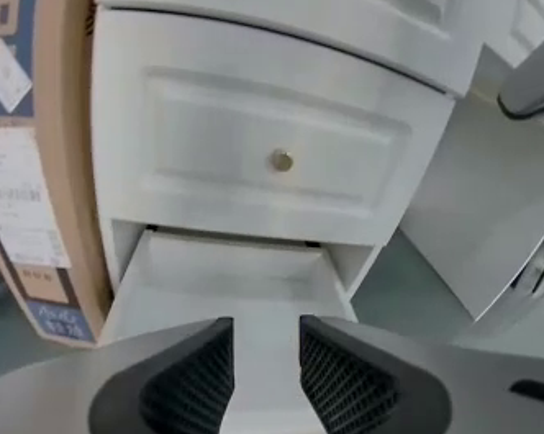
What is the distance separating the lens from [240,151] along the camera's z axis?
0.240 metres

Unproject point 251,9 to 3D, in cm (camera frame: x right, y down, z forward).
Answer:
(-1.6, -16.8, 16.1)

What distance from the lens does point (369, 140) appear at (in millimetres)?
252

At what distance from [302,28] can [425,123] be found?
0.574 feet

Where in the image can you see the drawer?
[236,307]

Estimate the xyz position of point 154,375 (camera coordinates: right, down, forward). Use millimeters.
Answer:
(-35, 48, 64)

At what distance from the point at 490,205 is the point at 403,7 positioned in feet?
2.533

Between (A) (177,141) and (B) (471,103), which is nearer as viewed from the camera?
(A) (177,141)

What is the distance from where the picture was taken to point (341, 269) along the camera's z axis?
0.406m

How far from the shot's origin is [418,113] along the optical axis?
0.239 meters

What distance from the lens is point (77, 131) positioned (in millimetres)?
199

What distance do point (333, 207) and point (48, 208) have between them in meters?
0.329

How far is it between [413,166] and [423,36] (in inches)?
5.86

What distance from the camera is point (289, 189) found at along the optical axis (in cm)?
27.2

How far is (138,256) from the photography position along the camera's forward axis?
1.084 ft

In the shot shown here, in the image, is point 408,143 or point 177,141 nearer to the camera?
point 177,141

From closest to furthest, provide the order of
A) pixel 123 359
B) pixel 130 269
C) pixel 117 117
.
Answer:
pixel 123 359 → pixel 117 117 → pixel 130 269

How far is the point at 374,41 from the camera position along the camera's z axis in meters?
0.185
